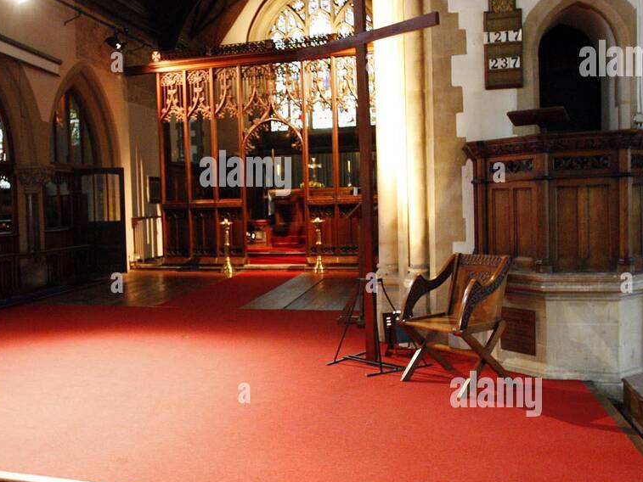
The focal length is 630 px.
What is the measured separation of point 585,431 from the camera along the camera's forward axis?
336 centimetres

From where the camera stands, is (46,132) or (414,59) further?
(46,132)

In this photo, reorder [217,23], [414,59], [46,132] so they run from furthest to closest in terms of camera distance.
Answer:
[217,23], [46,132], [414,59]

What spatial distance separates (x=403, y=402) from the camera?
378cm

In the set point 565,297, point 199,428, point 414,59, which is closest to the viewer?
point 199,428

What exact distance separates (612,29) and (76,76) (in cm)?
888

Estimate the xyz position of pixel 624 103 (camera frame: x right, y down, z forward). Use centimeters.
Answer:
(219, -101, 487)

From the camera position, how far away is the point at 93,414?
140 inches

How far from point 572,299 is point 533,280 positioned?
0.26 meters

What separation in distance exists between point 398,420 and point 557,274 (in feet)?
4.98

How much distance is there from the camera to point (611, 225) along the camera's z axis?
13.8 feet

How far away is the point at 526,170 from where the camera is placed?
4.33 metres

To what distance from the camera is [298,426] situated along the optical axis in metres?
3.36

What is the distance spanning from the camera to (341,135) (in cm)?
1543

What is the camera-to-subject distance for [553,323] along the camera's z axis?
4.28 metres

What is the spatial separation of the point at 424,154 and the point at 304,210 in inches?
282

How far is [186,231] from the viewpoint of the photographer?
1165 cm

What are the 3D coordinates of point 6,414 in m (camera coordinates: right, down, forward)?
(-1.84, 1.02, 3.54)

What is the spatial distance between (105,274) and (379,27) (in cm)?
713

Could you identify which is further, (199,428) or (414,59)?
(414,59)

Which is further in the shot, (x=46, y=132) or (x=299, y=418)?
(x=46, y=132)

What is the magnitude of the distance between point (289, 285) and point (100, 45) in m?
5.93

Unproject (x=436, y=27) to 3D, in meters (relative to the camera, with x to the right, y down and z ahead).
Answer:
(0.85, -1.62, 4.83)
